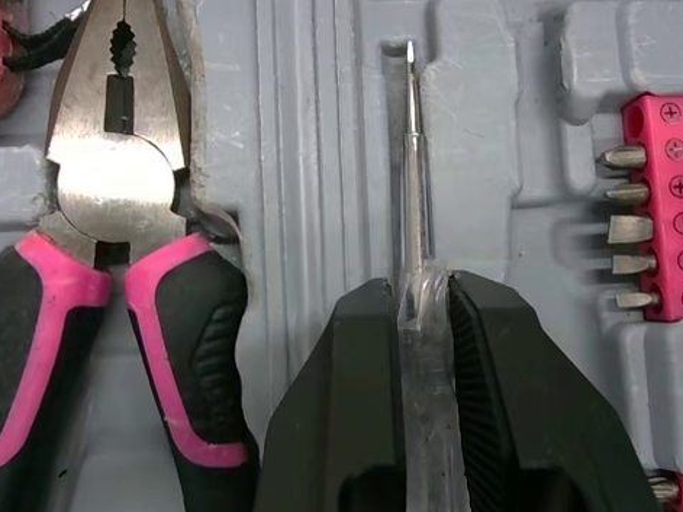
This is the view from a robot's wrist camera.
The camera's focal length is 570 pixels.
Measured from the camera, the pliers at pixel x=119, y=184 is eleven centimetres away.
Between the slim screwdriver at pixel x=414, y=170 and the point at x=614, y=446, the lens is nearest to the point at x=614, y=446.
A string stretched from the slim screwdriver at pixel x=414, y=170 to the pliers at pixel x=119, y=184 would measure six centimetres.
